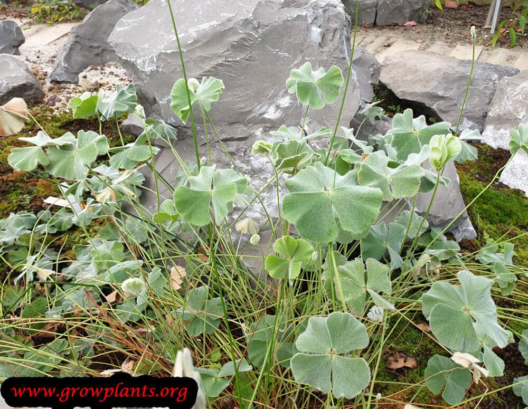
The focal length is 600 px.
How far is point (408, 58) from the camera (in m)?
1.532
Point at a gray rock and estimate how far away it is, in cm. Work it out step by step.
Location: (443, 84)
Opposite edges: (382, 72), (492, 96)
Size in the image = √((492 − 382)² + (96 − 72)²) = 113 px
Physical size ≈ 27.0 cm
Depth = focal length × physical size / size in the image = 600 × 27.0 / 113 = 143.4 cm
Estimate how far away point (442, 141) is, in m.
0.767
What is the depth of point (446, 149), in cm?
76.6
